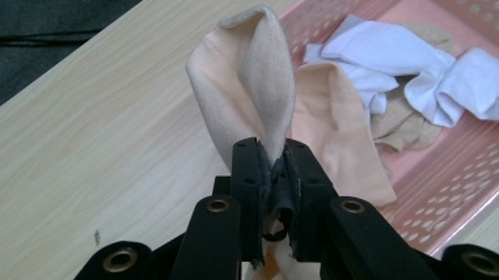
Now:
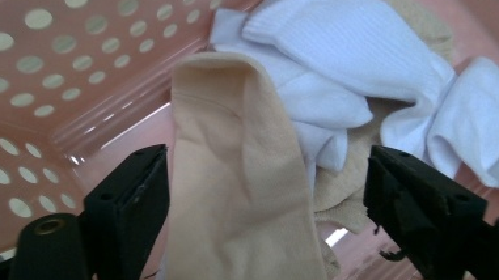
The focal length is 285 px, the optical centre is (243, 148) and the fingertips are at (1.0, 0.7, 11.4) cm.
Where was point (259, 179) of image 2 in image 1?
[341, 118]
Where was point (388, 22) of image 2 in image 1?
[405, 37]
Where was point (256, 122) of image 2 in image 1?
[337, 90]
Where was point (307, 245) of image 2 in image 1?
[369, 152]
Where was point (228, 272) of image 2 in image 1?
[329, 171]
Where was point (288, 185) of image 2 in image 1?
[356, 120]
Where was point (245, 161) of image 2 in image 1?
[333, 110]
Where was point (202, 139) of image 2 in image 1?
[306, 110]
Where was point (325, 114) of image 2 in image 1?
[371, 85]
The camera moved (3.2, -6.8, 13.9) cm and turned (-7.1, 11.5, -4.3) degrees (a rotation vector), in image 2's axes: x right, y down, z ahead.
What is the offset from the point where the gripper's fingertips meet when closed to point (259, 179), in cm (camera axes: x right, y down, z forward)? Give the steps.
Match in image 1: (341, 118)
Lens distortion: small
Without the rotation = (341, 118) rotated by (7.1, -11.5, 4.3) degrees = (285, 89)
Disparity in y = 89 − 179 = -90 px
Pixels from centre = 89 − 148 = -59 px
Depth = (focal length × move down − pixels from centre × move ahead) / disparity = (285 × (-6.8) − (-59) × 13.9) / (-90) = (-1938 − (-820.1)) / (-90) = -1117.9 / (-90) = 12.4 cm
Right of the camera = (x − centre x) × depth / focal length = (259 − 243) × 12.4 / 285 = 0.7 cm
Down from the camera = (y − centre y) × depth / focal length = (179 − 148) × 12.4 / 285 = 1.3 cm
Offset = (right, down, depth) − fingertips = (0.7, 1.3, 12.4) − (1.0, 0.7, 11.4) = (-0.3, 0.6, 1.0) cm
Between the fingers? maybe
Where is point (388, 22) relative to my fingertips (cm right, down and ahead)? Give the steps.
Match in image 1: (405, 37)
Lens distortion: small
Without the rotation = (405, 37) rotated by (7.1, -11.5, 4.3) degrees = (351, 17)
Disparity in x = 351 − 388 = -37 px
Pixels from centre = 351 − 243 = 108 px
Depth = (focal length × move right − pixels from centre × move ahead) / disparity = (285 × 3.2 − 108 × 13.9) / (-37) = (912 − 1501.2) / (-37) = -589.2 / (-37) = 15.9 cm
Right of the camera = (x − centre x) × depth / focal length = (388 − 243) × 15.9 / 285 = 8.1 cm
Down from the camera = (y − centre y) × depth / focal length = (22 − 148) × 15.9 / 285 = -7.0 cm
Offset = (right, down, depth) − fingertips = (8.1, -7.0, 15.9) − (1.0, 0.7, 11.4) = (7.1, -7.7, 4.5) cm
Between the fingers? no
